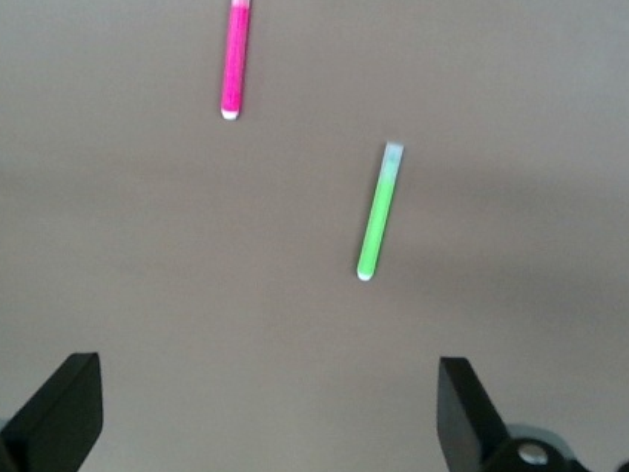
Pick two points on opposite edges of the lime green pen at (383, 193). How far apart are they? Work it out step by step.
Actual size ~ 13.6 cm
Opposite edges: (363, 280), (395, 143)
Apparent size = sqrt((395 - 363)**2 + (280 - 143)**2) = 141 px
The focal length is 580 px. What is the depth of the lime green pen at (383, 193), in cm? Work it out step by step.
Depth = focal length * actual size / apparent size = 580 * 13.6 / 141 = 55.9 cm
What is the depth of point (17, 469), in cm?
10.8
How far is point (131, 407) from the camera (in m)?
0.589
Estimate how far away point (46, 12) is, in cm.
50.3
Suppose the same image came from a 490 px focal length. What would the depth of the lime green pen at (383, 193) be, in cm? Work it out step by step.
Depth = focal length * actual size / apparent size = 490 * 13.6 / 141 = 47.3 cm
